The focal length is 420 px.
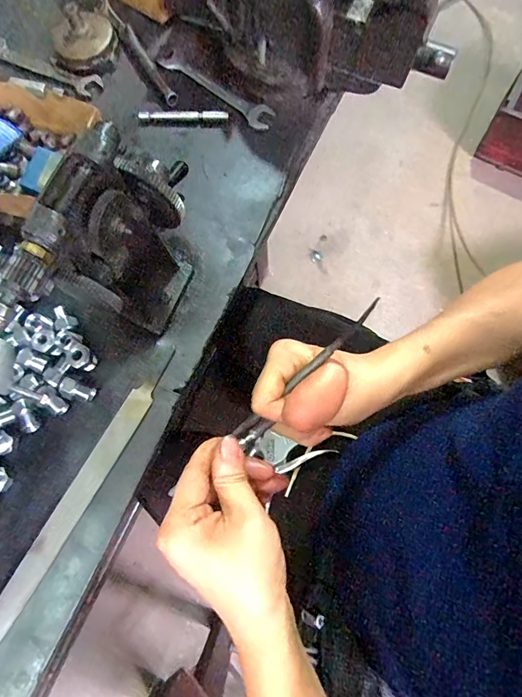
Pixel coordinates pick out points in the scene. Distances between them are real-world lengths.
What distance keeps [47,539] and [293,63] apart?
0.57m

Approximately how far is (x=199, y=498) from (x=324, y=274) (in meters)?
0.93

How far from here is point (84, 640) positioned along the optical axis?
2.731ft

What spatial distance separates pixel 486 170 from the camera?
3.910 feet

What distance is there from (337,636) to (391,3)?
61.4 centimetres

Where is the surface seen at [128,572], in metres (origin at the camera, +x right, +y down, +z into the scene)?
(-0.290, 0.489, 0.907)

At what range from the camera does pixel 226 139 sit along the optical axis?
49.9 centimetres

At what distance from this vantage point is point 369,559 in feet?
1.44

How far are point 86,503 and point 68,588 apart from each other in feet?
0.23

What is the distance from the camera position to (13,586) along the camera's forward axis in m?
0.37

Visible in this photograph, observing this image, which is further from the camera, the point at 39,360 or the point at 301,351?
the point at 39,360

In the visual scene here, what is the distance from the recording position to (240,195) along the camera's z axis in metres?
0.48

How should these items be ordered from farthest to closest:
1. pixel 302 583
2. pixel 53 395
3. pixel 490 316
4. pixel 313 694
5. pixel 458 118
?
pixel 458 118
pixel 302 583
pixel 53 395
pixel 490 316
pixel 313 694

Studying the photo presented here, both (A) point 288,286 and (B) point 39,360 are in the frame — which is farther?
(A) point 288,286

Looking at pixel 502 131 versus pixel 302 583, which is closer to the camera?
pixel 302 583

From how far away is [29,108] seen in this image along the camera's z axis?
0.48 m

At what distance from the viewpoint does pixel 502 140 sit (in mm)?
1106

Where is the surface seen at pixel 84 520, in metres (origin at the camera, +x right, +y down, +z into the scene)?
(-0.162, 0.158, 0.382)

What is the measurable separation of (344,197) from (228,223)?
78.6cm

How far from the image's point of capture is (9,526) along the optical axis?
38.1cm

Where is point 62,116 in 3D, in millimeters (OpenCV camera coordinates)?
(-229, -268, 480)

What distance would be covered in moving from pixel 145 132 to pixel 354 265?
721 mm

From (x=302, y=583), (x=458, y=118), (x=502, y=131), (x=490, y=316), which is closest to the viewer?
(x=490, y=316)
